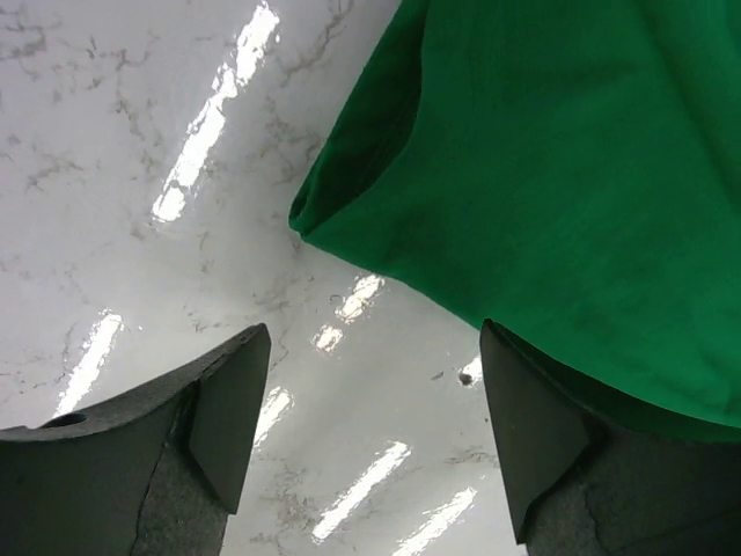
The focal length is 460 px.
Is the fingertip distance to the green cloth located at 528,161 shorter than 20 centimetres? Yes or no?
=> yes
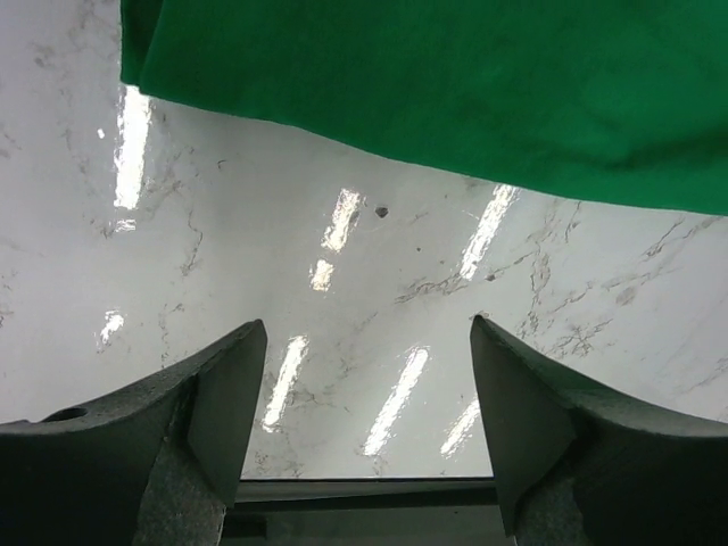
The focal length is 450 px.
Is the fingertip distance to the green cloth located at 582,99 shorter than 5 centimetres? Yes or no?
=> no
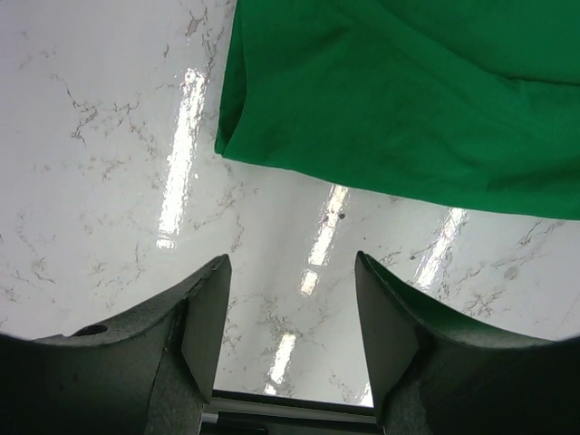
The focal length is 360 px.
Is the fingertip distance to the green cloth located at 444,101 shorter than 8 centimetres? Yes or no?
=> no
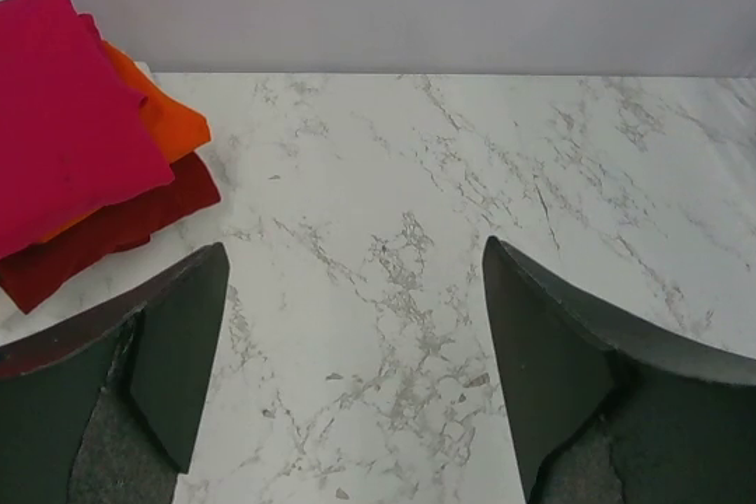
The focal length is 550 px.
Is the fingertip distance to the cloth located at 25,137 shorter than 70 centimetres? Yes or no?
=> yes
